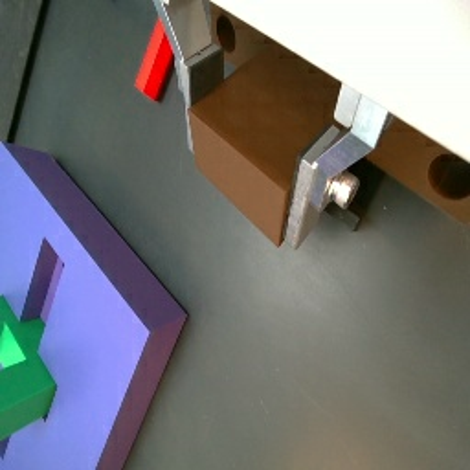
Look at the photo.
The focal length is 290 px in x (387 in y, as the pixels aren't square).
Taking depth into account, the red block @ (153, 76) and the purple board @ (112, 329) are 0.165 meters apart.
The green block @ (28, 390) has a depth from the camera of 0.239 meters.
